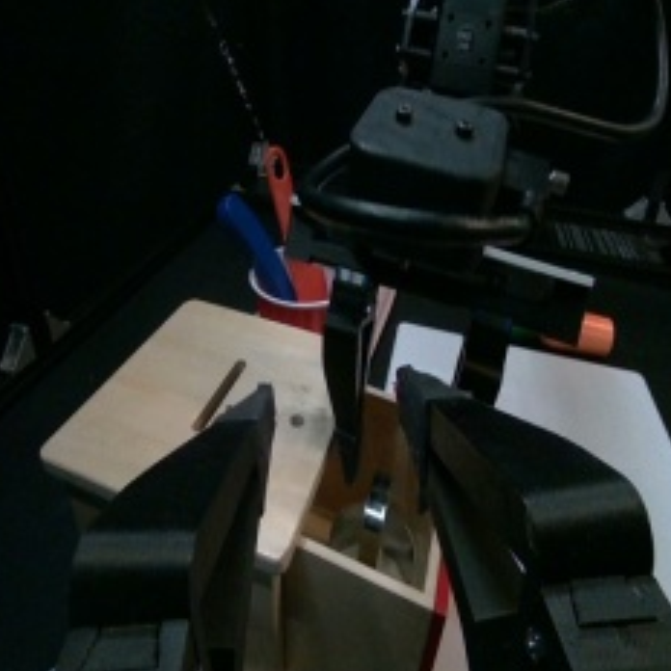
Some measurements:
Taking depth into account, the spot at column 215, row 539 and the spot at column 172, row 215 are 464 millimetres apart.
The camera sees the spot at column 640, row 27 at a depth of 615 millimetres.
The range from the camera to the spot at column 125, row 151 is 418 millimetres.
